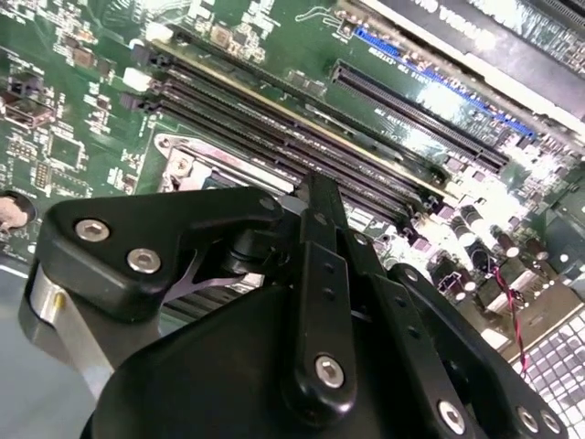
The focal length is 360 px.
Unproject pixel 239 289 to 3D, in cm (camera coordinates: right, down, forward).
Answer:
(-3.2, 4.5, 22.3)

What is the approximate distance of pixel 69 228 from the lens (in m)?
0.07

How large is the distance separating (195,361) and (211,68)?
4.18 inches

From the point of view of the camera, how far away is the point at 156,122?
17.5 cm

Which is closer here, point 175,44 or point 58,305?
point 58,305

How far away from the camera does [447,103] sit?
6.37 inches

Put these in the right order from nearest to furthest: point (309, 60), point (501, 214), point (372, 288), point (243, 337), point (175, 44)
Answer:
point (243, 337), point (372, 288), point (175, 44), point (309, 60), point (501, 214)

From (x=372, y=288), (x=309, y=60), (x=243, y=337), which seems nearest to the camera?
(x=243, y=337)

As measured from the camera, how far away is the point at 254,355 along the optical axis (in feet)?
0.23

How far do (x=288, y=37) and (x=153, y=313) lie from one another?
0.13 metres

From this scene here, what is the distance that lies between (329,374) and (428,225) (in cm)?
12.8

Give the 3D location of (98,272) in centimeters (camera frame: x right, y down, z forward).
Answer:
(-3.6, 1.0, 6.7)

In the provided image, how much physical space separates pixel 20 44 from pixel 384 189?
18.1cm

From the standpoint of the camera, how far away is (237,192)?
4.41 inches

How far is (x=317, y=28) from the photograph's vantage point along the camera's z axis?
0.492 feet

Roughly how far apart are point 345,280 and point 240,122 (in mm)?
103

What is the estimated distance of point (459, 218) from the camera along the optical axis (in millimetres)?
191

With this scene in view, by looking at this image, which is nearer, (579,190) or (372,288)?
(372,288)

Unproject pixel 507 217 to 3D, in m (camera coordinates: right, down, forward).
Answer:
(0.114, 0.000, 0.190)

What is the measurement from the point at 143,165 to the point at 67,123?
0.133ft

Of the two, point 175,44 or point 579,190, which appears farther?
point 579,190

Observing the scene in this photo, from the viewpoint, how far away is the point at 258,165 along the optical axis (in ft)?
0.60

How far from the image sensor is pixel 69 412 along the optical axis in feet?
0.59
